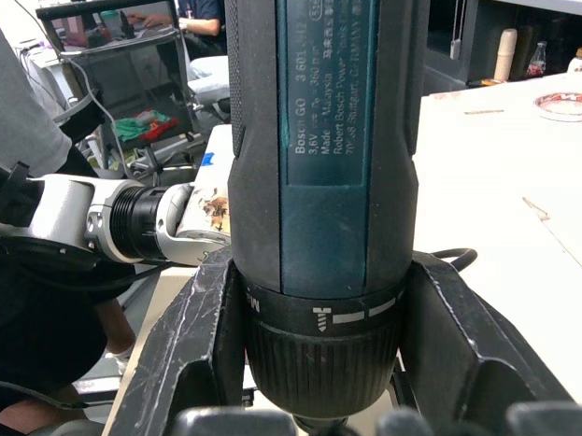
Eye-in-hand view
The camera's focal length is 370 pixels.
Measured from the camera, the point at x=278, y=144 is 6.3cm away.
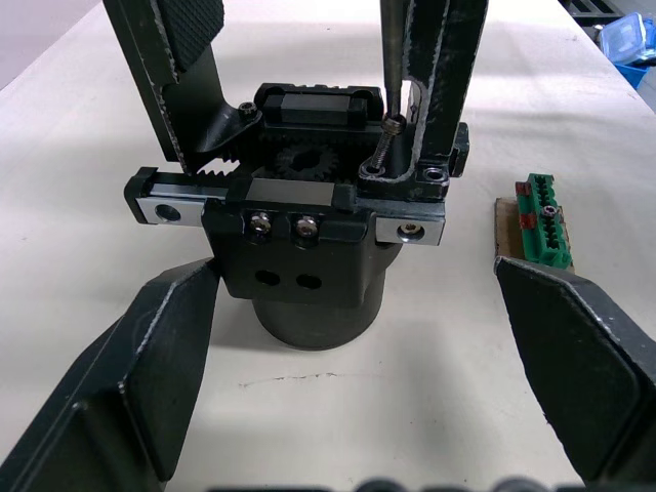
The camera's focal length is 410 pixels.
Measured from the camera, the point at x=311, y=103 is 11.1cm away.
